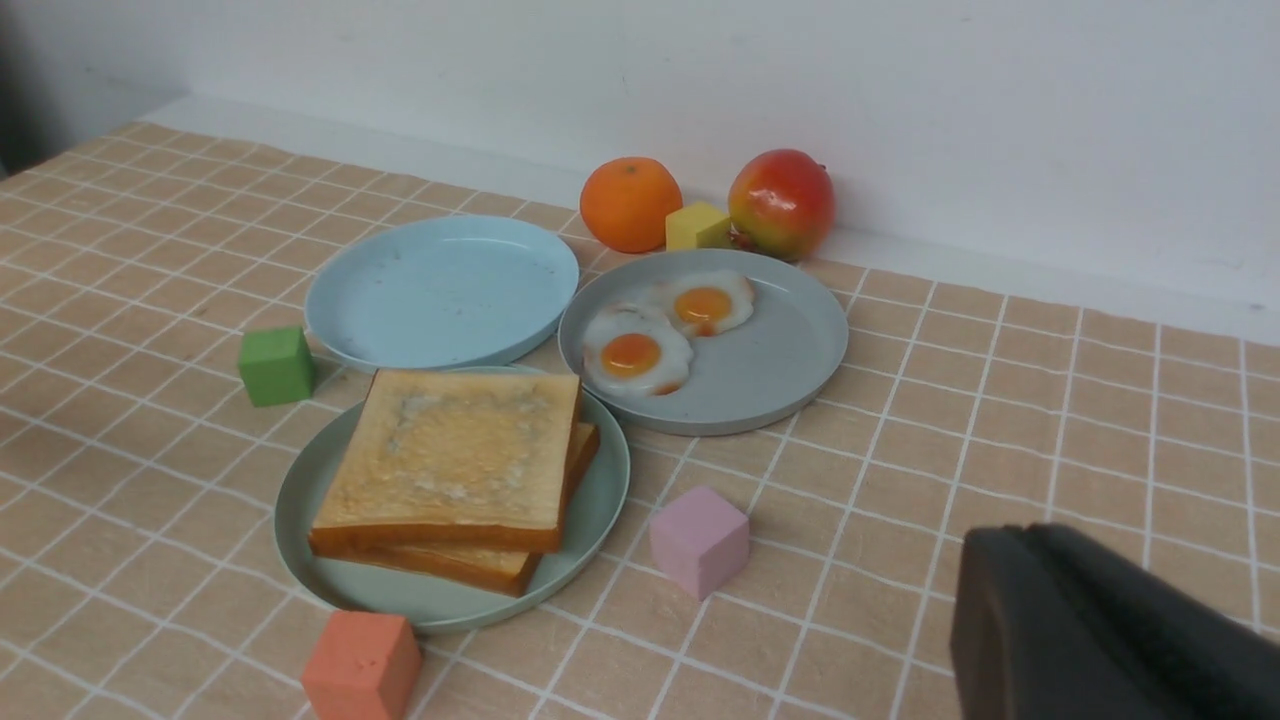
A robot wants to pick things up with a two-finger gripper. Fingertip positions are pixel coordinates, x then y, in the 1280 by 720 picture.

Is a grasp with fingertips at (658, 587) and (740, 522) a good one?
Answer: Yes

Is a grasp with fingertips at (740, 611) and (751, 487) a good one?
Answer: No

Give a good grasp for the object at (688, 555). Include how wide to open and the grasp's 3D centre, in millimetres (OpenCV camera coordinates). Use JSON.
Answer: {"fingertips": [[637, 597], [755, 512]], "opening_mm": 79, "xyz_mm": [20, 88, 453]}

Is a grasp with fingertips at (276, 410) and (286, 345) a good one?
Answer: Yes

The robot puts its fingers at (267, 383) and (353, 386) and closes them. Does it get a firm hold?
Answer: No

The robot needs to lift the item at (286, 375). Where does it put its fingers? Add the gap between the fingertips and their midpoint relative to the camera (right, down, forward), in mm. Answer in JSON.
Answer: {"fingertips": [[236, 383], [331, 369]], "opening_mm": 58, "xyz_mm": [-237, 0, 575]}

